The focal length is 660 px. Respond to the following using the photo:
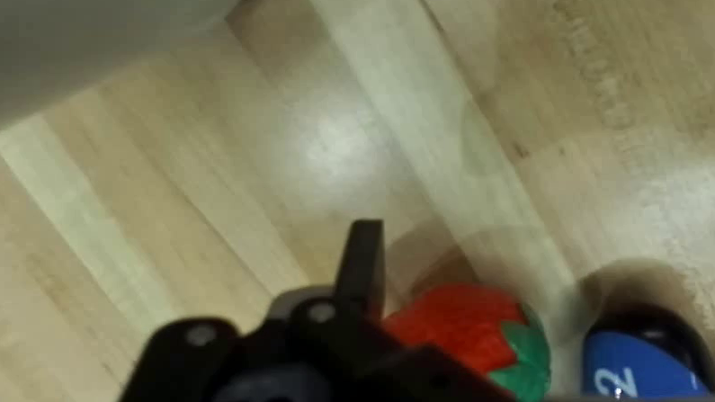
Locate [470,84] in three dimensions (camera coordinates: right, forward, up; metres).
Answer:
(0.031, 0.175, 0.031)

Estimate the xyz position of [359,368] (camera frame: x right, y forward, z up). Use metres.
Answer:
(0.000, 0.097, -0.024)

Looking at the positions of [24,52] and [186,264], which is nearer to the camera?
[24,52]

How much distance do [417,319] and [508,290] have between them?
0.111 feet

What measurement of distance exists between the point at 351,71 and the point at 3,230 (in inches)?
6.06

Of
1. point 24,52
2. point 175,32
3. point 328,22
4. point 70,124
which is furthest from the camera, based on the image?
point 70,124

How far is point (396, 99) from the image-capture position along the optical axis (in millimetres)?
184

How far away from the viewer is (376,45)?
0.179 m

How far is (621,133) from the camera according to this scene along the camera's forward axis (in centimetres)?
16.5

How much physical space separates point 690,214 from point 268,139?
0.123 meters

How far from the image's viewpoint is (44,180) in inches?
9.55

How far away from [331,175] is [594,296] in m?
0.086

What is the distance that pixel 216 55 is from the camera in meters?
0.198

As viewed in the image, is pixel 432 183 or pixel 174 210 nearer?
pixel 432 183

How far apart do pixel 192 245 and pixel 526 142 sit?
0.119m

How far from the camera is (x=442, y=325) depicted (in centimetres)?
17.4

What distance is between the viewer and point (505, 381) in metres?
0.167

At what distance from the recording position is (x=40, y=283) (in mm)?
266

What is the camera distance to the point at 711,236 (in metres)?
0.167

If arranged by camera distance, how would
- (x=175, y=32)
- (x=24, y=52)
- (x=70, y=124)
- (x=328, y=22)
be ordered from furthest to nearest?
(x=70, y=124) > (x=328, y=22) > (x=175, y=32) > (x=24, y=52)

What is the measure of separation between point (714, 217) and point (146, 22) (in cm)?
14.4

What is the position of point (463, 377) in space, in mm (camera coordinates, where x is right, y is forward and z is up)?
(15, 90, -24)
